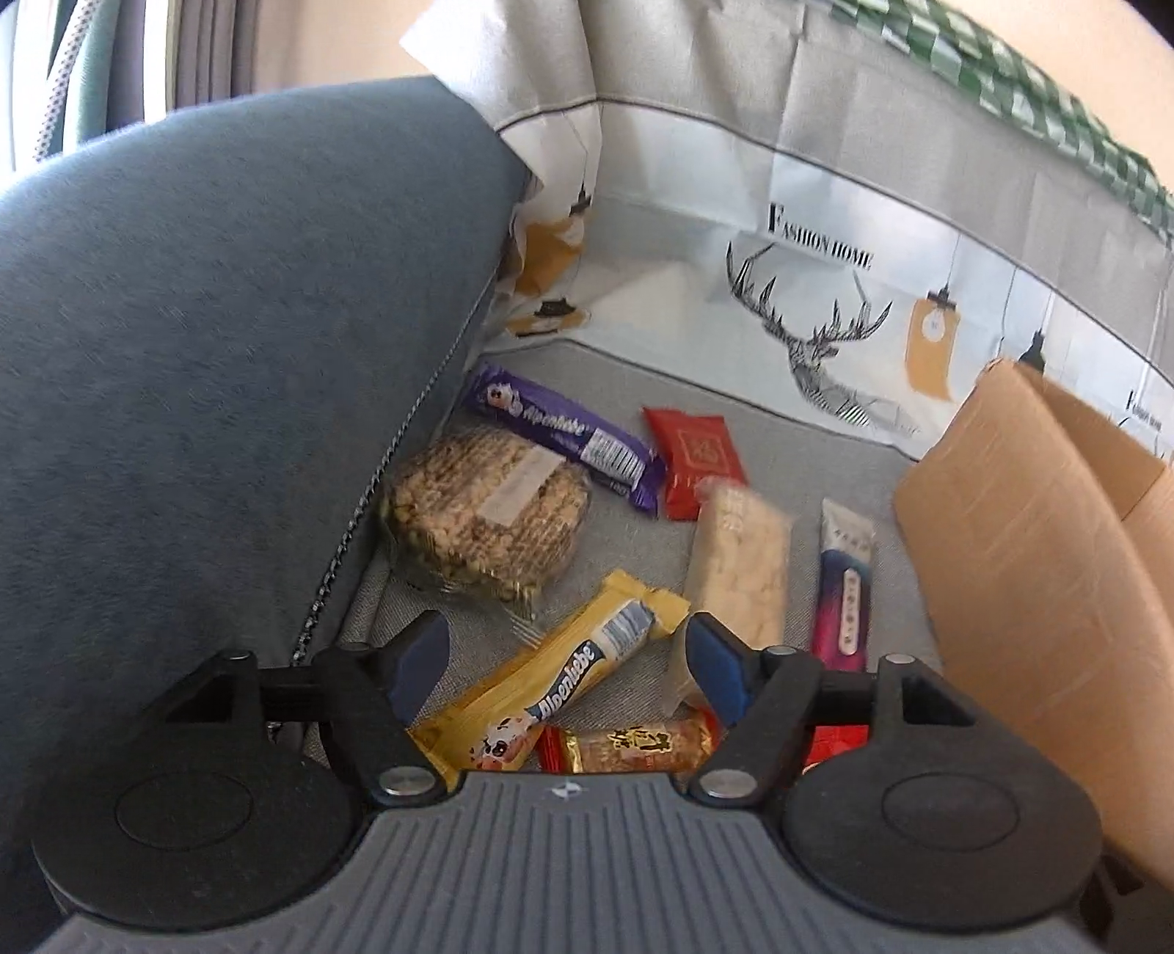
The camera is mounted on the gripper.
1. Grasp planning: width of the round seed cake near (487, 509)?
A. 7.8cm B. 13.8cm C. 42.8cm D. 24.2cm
A. 7.8cm
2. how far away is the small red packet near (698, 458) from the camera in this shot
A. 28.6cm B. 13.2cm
A. 28.6cm
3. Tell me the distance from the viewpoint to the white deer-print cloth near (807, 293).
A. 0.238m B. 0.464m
B. 0.464m
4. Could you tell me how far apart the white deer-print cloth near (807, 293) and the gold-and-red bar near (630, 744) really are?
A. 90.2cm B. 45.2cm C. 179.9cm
B. 45.2cm
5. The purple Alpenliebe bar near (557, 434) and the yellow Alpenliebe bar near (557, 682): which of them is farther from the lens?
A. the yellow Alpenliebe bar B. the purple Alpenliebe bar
B. the purple Alpenliebe bar
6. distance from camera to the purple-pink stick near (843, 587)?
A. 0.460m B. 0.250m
B. 0.250m
